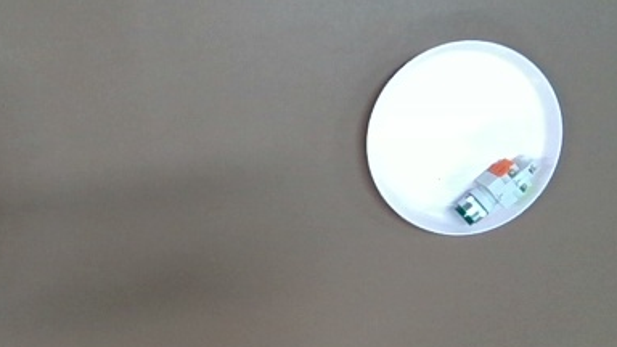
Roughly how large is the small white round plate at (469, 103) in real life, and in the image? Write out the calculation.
Physical span ≈ 18.6 cm
Opposite edges: (394, 209), (536, 67)
Span in the image = √((536 − 394)² + (209 − 67)²) = 201 px
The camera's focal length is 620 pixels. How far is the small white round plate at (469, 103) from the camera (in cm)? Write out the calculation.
Distance from the camera = focal length × physical span / span in the image = 620 × 18.6 / 201 = 57.4 cm
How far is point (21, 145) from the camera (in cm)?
61.8
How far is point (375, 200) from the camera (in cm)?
62.1
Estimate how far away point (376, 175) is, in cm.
60.3
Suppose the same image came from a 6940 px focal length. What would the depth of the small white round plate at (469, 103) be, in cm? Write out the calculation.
Distance from the camera = focal length × physical span / span in the image = 6940 × 18.6 / 201 = 642.2 cm
